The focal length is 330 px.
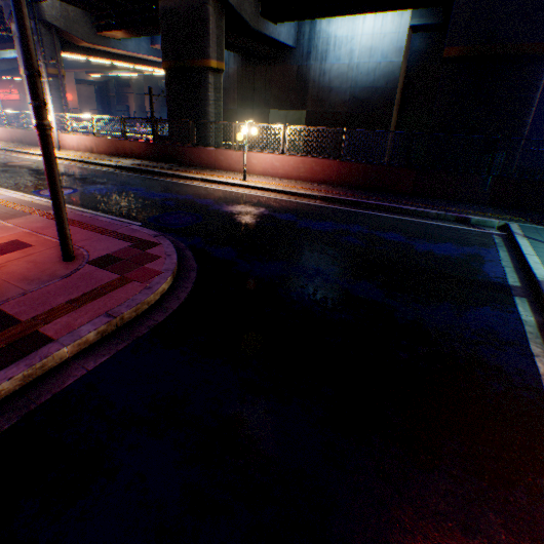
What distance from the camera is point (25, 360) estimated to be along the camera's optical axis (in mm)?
3675

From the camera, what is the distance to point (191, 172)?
1503cm

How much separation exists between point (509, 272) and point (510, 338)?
2.76 metres

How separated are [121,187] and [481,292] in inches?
485

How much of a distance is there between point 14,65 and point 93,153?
1643 inches

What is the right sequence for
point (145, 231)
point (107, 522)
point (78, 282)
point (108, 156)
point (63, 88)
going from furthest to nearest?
point (63, 88) → point (108, 156) → point (145, 231) → point (78, 282) → point (107, 522)

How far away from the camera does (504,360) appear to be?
466 cm

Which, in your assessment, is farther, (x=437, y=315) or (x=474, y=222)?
(x=474, y=222)

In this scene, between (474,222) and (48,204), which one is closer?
(48,204)

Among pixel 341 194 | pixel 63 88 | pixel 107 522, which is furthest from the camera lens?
pixel 63 88

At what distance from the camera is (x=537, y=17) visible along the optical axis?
1044cm

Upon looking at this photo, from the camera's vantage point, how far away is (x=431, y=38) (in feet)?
68.0

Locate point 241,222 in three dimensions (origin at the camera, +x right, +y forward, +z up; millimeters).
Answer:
(-900, 9397, 1479)

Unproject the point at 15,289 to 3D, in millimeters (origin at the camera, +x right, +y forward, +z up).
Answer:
(-4073, 4991, -271)

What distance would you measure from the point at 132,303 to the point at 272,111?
78.1 ft

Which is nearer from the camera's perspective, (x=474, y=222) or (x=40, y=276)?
(x=40, y=276)

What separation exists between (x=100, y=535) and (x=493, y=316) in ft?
19.4

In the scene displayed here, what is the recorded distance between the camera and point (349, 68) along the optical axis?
21.4 m

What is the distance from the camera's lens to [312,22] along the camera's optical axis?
21234mm

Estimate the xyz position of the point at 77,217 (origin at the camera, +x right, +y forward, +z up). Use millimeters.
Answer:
(-5197, 8354, 1488)

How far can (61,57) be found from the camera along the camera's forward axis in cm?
2142

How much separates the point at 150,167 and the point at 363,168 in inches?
403

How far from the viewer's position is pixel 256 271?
6.59 meters
